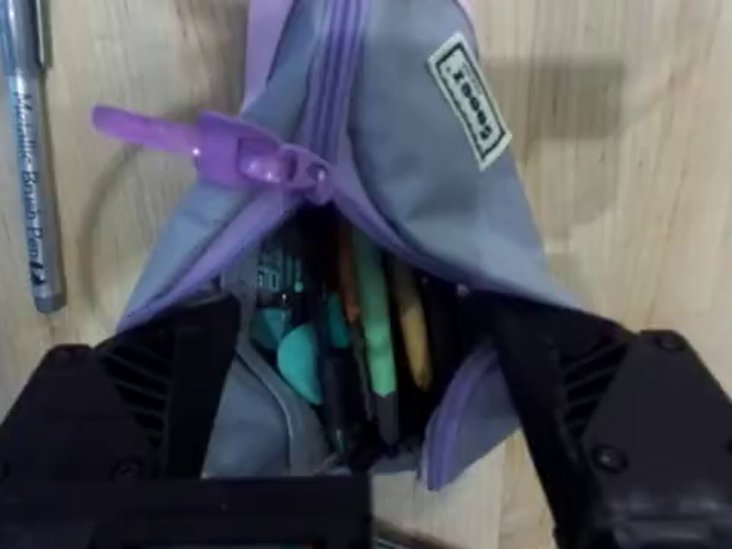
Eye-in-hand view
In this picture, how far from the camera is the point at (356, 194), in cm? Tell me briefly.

The point at (356, 194) is at a depth of 17.4 centimeters.

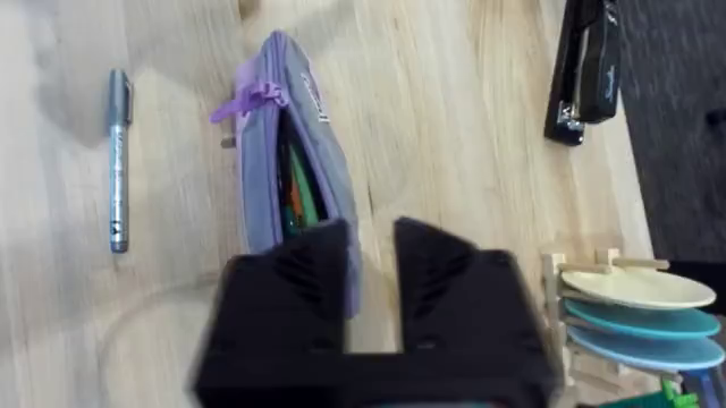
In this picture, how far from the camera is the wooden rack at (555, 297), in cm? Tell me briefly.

The wooden rack at (555, 297) is at a depth of 40.7 centimeters.

